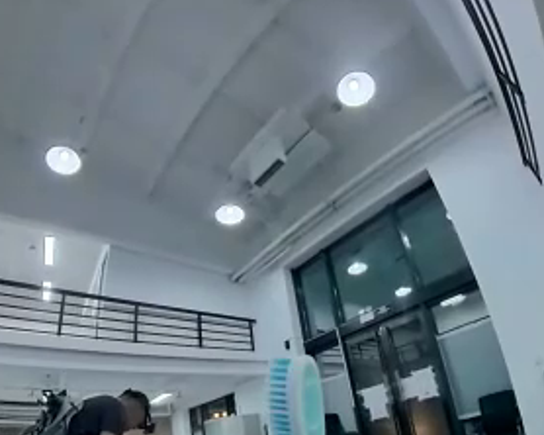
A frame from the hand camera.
Check: point 511,85 nearer than 4 feet to camera? Return a boolean. -> False
Measure point 139,304 to point 511,85, straight line. Report lengths in feet. Tell me briefly. -> Around 21.0 feet.
Next, the distance between point 470,91 and point 376,96. Report lengths in feet. Tell me briefly. -> Around 5.2 feet.
need distance point 198,61 to point 190,330
Report lengths in feet. Tell me briefly. -> Straight line: 15.6 feet.
